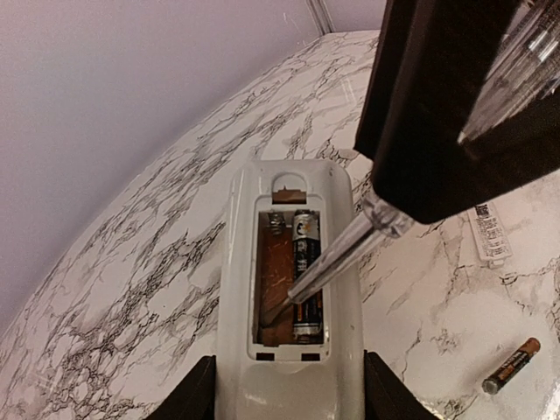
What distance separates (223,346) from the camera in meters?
0.085

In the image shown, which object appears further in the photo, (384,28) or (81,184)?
(81,184)

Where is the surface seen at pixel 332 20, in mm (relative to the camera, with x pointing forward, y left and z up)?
(684, -128, 537)

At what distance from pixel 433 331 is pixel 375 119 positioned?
0.504ft

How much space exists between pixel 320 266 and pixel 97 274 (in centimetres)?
40.2

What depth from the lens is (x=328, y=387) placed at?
7.5cm

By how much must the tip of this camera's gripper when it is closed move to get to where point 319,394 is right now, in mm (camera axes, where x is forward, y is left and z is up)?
(-19, -9, 2)

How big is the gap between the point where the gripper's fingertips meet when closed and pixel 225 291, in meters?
0.035

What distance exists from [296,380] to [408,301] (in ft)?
0.420

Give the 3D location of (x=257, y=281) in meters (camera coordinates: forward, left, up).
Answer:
(0.095, 0.009, -0.021)

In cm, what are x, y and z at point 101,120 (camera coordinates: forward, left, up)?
(47.1, 35.1, 18.3)

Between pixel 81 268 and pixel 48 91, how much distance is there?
12.84 inches

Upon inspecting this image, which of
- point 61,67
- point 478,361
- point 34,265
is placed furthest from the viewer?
point 34,265

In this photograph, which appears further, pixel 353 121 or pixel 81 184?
pixel 81 184

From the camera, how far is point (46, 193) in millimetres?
439

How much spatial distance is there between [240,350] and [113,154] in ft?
1.837

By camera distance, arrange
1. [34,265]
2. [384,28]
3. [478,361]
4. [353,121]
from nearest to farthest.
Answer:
1. [384,28]
2. [478,361]
3. [353,121]
4. [34,265]

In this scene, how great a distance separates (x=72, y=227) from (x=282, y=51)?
2.082 feet

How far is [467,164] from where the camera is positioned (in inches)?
1.55

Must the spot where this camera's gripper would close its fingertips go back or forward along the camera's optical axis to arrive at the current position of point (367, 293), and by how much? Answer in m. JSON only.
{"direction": "forward", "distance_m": 0.101}

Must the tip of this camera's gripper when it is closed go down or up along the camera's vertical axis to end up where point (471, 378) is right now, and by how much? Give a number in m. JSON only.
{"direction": "down", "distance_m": 0.039}

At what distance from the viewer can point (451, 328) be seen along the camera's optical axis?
0.152 metres

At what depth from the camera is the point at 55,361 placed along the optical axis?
10.85 inches

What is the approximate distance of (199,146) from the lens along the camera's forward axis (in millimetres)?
481

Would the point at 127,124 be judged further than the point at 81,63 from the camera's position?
Yes

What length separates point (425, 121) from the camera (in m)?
0.037

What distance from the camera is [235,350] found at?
0.083 metres
